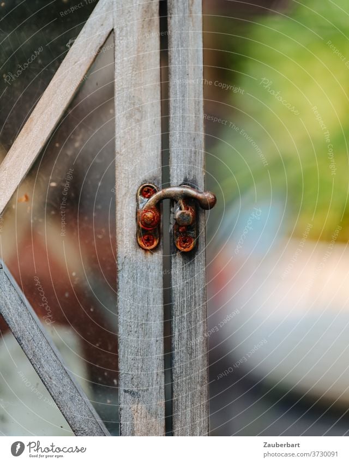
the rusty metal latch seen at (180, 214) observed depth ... 25.4 cm.
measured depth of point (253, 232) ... 30.2 cm.
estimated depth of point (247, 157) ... 29.9 cm.
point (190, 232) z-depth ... 26.3 cm.
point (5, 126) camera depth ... 28.4 cm.
